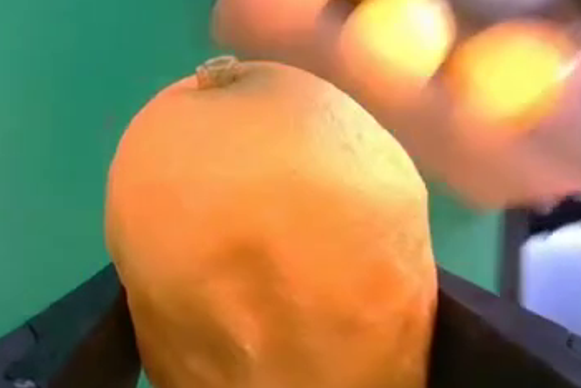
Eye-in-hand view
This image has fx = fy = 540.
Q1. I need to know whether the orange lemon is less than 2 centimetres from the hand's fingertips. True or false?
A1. False

